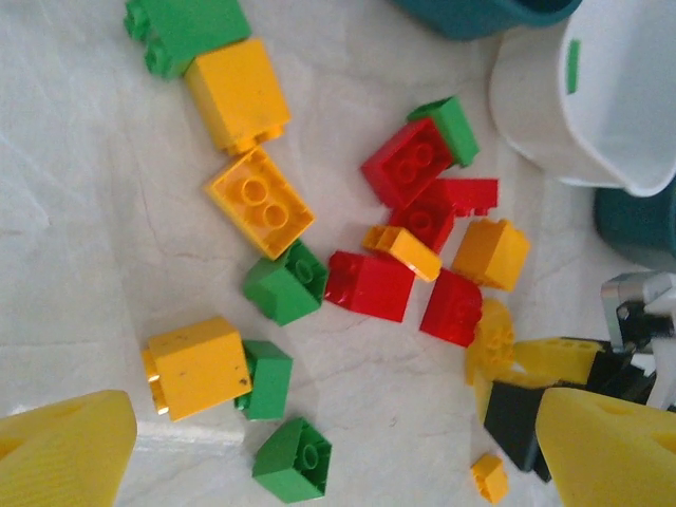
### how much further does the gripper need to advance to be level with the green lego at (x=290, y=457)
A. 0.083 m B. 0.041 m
A.

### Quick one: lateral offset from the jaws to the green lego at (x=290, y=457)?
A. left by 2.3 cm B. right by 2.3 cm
A.

